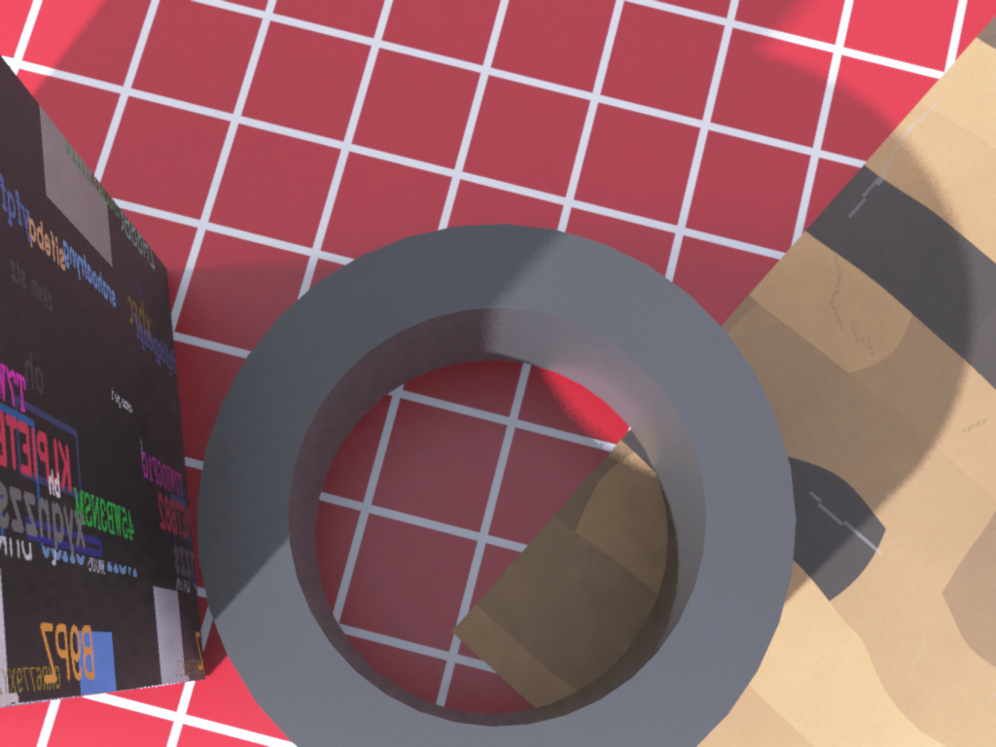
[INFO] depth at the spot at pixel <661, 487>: 30 centimeters
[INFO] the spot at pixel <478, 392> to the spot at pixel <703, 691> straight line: 9 centimeters
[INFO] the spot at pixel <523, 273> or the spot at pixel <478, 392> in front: the spot at pixel <523, 273>
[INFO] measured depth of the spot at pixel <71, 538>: 20 centimeters
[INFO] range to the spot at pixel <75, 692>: 19 centimeters
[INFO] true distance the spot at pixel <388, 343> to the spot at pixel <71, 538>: 8 centimeters
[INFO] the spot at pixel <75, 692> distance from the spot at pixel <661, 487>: 14 centimeters
